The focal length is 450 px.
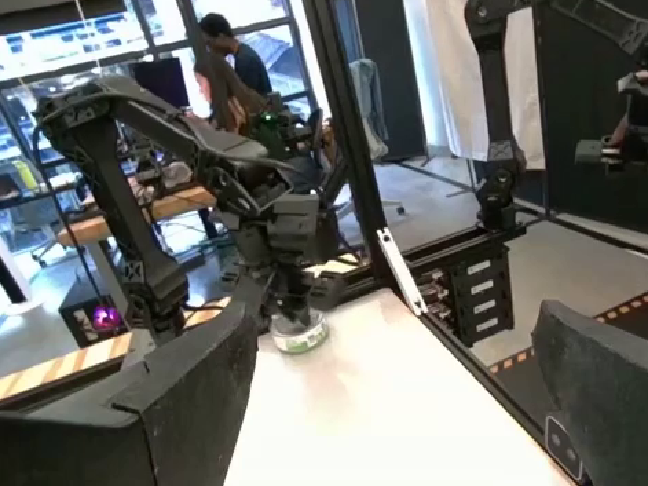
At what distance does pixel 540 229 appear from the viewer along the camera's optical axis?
270.1 centimetres

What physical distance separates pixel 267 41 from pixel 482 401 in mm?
3736

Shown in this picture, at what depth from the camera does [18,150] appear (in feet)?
12.839

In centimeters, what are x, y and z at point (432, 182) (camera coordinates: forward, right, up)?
(381.0, 94.5, 52.4)

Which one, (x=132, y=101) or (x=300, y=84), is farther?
(x=300, y=84)

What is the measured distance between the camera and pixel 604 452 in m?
0.077

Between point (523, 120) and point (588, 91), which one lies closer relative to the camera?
point (588, 91)

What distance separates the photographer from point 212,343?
3.23 inches

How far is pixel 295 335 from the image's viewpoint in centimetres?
66.3

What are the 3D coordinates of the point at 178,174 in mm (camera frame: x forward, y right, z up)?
(2109, -670, 318)

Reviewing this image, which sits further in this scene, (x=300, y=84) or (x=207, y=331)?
(x=300, y=84)

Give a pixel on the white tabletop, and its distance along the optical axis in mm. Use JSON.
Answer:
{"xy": [363, 395], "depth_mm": 545}

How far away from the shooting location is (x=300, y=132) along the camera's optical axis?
199.2 cm

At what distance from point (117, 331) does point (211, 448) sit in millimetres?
2325

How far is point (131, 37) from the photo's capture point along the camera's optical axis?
382.6 cm

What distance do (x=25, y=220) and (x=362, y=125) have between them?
393.0 centimetres

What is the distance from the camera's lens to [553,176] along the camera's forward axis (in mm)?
2726

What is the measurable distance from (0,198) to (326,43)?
3849mm

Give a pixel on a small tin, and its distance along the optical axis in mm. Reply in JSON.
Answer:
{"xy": [297, 339], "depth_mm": 658}
